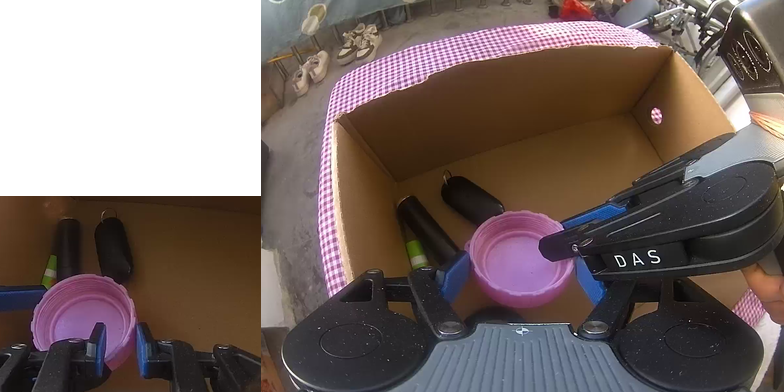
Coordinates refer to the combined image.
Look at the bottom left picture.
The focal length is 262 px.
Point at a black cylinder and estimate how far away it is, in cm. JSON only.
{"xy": [67, 249], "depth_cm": 24.2}
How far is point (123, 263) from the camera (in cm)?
20.8
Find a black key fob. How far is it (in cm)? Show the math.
Location: (113, 249)
Edge pixels: (96, 254), (130, 247)
Apparent size = sqrt((130 - 96)^2 + (254 - 247)^2) = 35 px
Physical size ≈ 3.0 cm
Depth = focal length * physical size / apparent size = 262 * 3.0 / 35 = 22.5 cm
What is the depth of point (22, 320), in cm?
23.5
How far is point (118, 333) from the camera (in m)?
0.15
